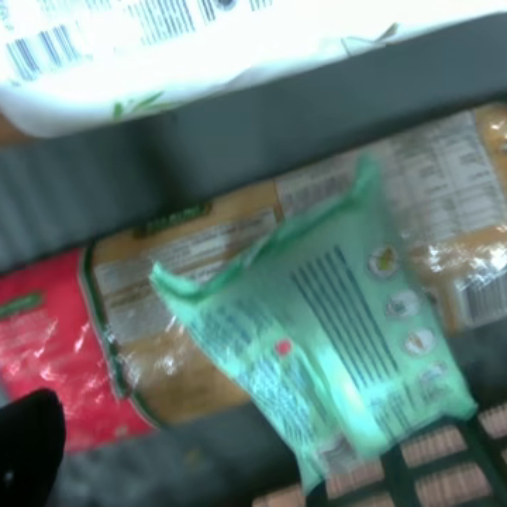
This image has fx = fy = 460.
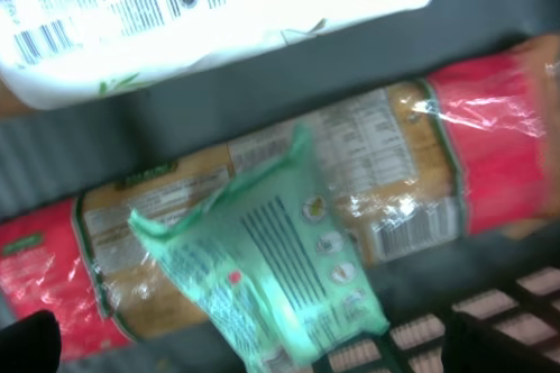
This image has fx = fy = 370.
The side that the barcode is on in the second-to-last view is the right.
